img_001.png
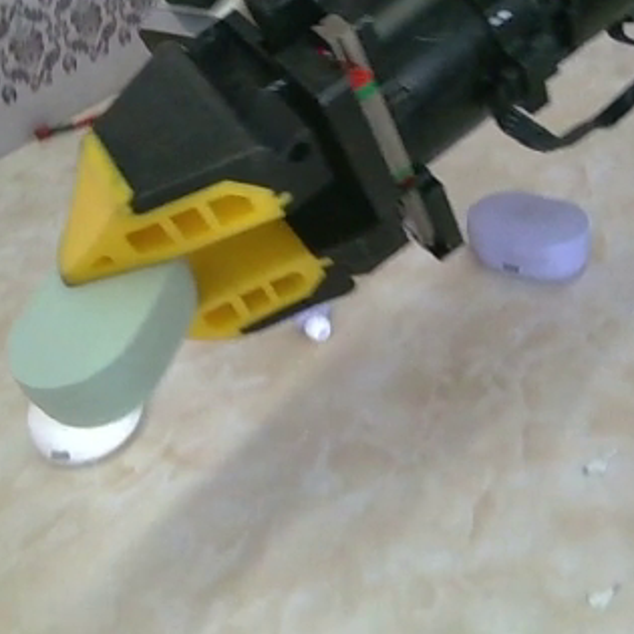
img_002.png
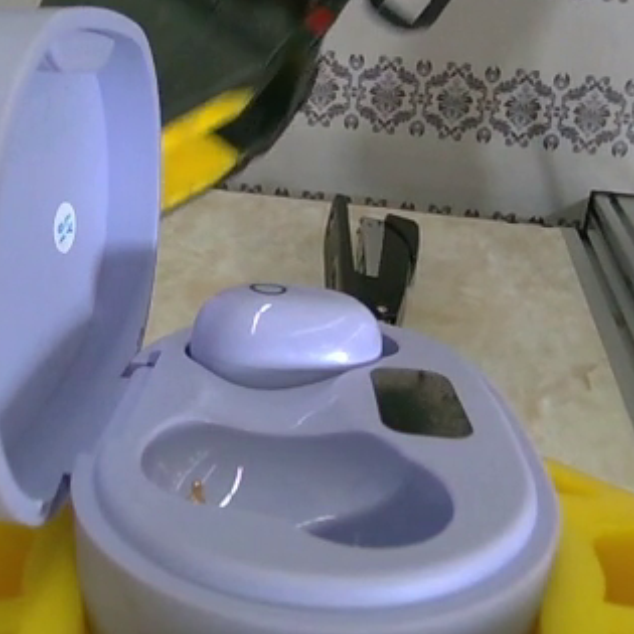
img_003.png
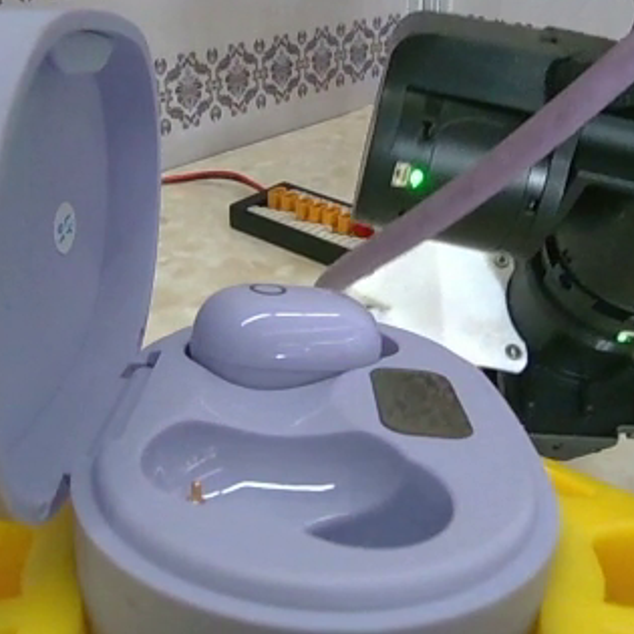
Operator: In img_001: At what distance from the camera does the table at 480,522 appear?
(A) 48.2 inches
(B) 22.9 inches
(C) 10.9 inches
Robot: (C)
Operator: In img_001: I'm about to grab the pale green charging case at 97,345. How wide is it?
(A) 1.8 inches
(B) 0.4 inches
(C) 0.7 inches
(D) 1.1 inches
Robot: (A)
